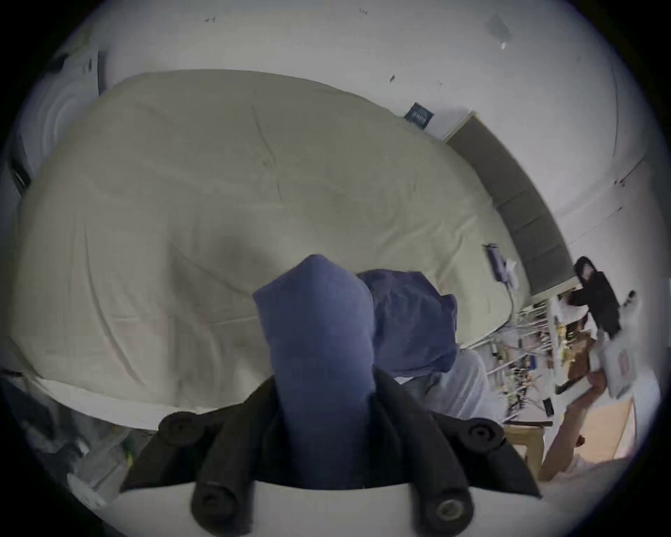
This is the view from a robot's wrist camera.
Operator: Report the depth value at pixel (x=441, y=249). Tell me briefly.
Robot: 45.8 cm from the camera.
Operator: Based on this photo, what's the distance between pixel (x=276, y=175) and pixel (x=240, y=159)? Tell me briefly.
Robot: Close to 7.9 cm.
Operator: How far off is pixel (x=433, y=273) from whoever took this picture? Tell me briefly.
Robot: Roughly 40.9 cm from the viewpoint.
Operator: For this image, determine the depth of pixel (x=276, y=175). Tell me briefly.
Robot: It's 32.1 cm away.
Operator: Pixel (x=262, y=275) or pixel (x=444, y=163): which one is farther away from the camera? Tell me briefly.
Robot: Pixel (x=444, y=163), it's more distant.
Operator: What's the camera depth reading for pixel (x=240, y=159)? Tell me briefly.
Robot: The camera is 30.2 cm from pixel (x=240, y=159).
